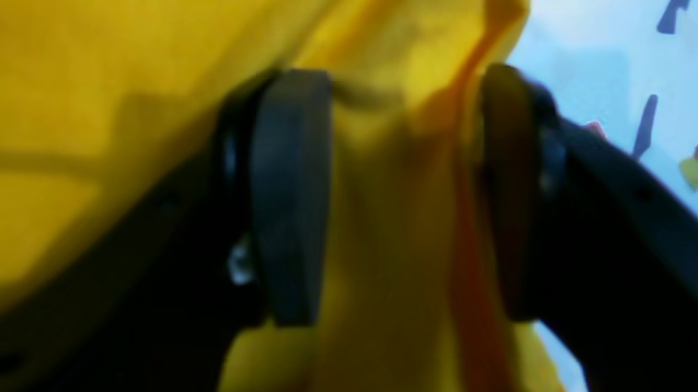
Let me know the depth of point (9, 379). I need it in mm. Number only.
58
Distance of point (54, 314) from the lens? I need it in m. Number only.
0.067
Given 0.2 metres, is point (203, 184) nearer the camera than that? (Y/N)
Y
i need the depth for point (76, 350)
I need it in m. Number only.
0.062
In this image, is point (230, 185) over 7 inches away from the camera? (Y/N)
N
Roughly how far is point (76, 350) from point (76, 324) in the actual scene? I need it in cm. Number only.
0.4
